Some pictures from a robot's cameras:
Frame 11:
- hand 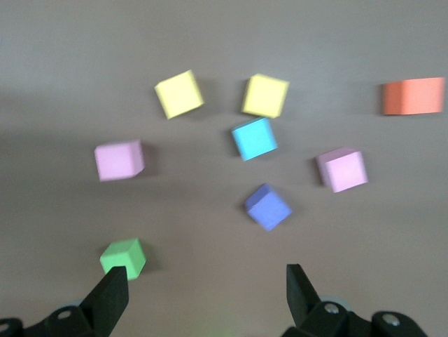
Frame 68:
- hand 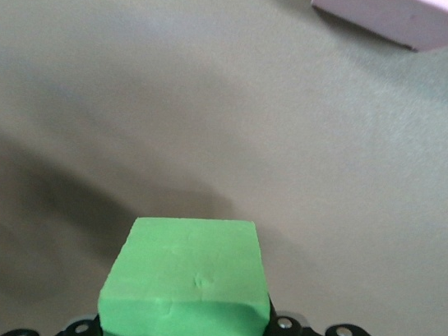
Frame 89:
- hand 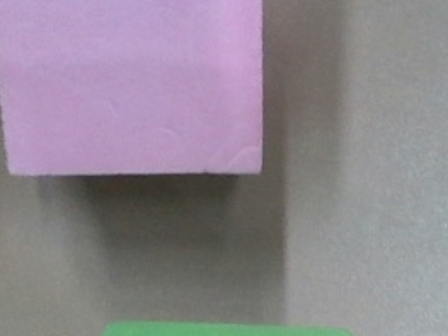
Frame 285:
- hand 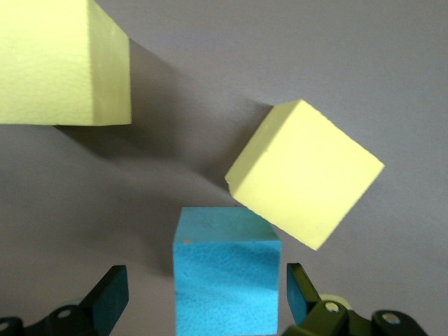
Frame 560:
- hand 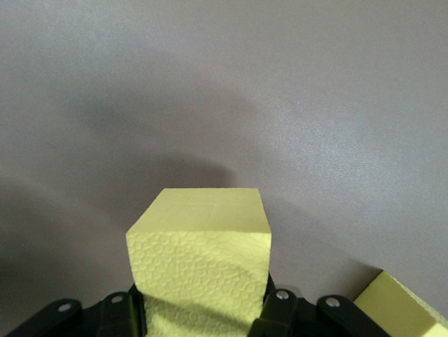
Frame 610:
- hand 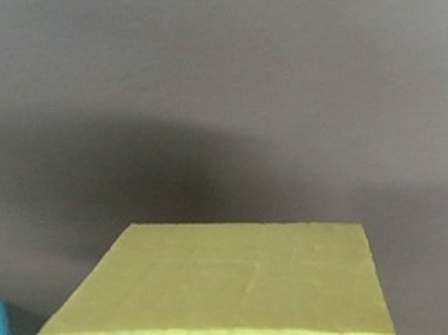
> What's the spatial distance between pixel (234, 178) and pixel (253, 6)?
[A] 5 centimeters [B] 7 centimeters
B
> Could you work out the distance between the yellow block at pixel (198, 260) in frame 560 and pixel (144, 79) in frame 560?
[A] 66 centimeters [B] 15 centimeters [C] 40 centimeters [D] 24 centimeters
B
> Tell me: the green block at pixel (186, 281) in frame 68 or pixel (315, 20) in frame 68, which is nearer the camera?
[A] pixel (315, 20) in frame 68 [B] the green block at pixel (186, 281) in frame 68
B
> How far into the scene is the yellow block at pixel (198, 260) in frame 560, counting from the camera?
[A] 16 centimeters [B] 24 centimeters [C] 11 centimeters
C
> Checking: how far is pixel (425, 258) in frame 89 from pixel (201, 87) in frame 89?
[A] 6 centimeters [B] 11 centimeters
B
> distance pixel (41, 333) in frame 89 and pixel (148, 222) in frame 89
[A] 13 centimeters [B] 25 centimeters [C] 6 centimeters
C
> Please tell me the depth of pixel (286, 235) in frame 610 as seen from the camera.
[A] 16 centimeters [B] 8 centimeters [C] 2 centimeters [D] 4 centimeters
A
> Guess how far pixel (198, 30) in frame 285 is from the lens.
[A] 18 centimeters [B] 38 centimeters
A
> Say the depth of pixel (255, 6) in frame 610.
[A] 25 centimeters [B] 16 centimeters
A
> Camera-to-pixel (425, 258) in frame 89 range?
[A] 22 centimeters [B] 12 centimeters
A
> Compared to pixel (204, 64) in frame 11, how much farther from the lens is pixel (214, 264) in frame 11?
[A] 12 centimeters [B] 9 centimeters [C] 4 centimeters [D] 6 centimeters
B
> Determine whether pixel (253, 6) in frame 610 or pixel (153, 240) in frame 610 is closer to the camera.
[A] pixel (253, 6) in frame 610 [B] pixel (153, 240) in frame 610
B
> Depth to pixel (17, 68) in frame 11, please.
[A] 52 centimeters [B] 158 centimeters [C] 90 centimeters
A
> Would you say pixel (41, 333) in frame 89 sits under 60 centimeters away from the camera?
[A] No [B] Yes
B
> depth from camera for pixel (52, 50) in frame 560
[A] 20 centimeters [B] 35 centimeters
A
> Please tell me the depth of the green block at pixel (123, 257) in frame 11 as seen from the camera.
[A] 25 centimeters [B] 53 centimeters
B
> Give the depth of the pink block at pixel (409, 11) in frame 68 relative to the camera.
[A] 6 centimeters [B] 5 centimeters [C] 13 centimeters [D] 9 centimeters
C
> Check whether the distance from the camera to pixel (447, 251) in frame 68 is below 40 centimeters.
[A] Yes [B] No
A
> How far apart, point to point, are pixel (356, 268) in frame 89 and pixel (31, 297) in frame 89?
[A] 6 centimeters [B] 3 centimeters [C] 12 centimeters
C
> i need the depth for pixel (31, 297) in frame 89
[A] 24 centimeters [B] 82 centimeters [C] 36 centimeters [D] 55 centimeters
A
